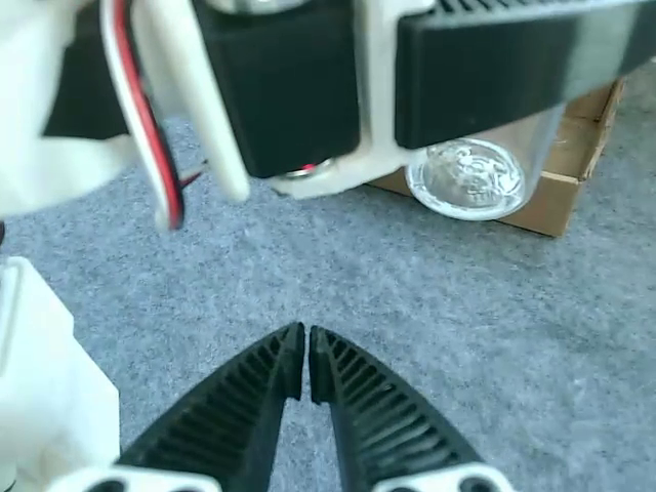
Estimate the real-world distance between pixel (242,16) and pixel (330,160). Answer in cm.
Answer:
3.0 centimetres
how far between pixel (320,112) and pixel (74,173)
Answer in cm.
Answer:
4.5 centimetres
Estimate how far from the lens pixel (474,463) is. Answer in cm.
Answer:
7.8 centimetres
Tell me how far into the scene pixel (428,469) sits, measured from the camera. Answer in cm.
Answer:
7.8 centimetres
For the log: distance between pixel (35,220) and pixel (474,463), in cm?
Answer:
33.2 centimetres
